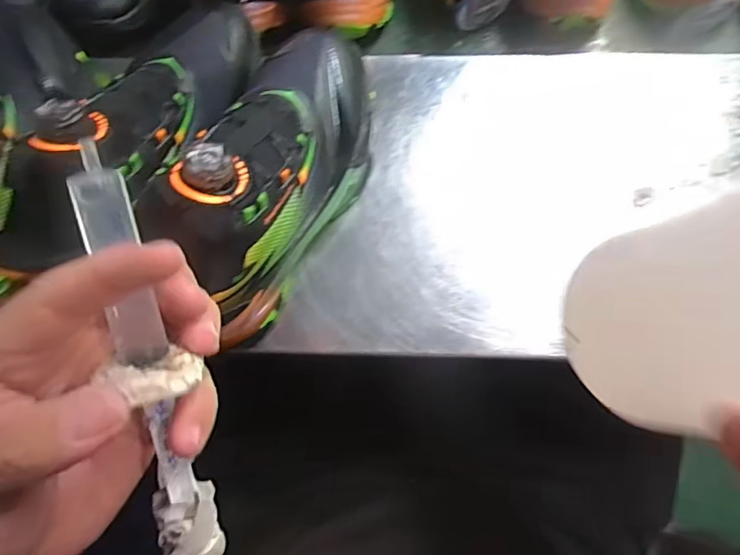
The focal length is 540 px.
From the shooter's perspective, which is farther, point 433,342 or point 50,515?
point 433,342

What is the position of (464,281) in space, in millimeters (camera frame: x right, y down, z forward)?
(69, 3, 396)

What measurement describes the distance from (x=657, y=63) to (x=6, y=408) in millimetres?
477

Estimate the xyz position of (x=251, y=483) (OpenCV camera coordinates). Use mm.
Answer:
(-84, 145, 391)

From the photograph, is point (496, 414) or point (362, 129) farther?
point (496, 414)

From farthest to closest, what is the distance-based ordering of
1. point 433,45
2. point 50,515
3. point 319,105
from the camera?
point 433,45 > point 319,105 > point 50,515

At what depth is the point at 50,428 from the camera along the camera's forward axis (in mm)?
154

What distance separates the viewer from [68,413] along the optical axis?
0.155m

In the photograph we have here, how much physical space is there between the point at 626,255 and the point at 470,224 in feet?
0.614

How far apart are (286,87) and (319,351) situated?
182 mm

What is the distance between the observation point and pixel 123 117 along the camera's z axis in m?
0.329

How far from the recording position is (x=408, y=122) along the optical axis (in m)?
0.417

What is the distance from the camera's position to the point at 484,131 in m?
0.418

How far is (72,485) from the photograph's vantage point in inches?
7.71

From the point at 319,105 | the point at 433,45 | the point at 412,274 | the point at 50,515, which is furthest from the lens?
the point at 433,45

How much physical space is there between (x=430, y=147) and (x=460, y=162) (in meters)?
0.025

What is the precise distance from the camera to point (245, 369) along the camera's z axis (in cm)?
37.0

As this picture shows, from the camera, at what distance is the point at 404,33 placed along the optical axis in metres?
0.472

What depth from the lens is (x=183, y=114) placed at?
13.95 inches

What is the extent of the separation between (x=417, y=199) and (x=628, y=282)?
207 mm

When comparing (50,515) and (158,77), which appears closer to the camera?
(50,515)

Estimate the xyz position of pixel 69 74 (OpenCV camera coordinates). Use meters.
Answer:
(-0.230, -0.156, 0.415)

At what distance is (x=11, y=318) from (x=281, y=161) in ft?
0.627
